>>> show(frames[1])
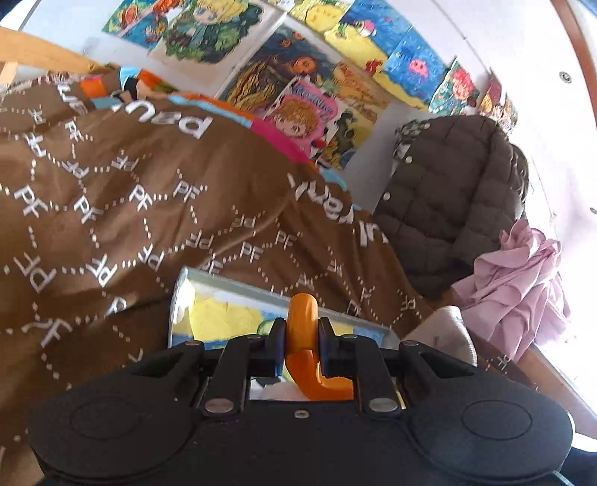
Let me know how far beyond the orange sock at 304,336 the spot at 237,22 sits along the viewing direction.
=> Around 548 mm
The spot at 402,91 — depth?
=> Around 919 mm
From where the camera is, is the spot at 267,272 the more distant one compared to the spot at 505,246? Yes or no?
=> No
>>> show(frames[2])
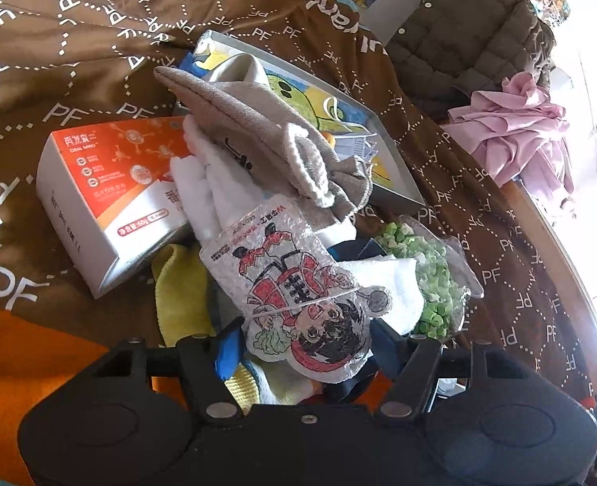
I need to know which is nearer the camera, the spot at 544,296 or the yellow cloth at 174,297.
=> The yellow cloth at 174,297
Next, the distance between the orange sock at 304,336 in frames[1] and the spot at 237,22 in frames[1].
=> Around 1015 mm
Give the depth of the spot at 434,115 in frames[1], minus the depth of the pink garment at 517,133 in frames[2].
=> 495 mm
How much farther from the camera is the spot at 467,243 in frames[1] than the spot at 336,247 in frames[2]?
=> 443 mm
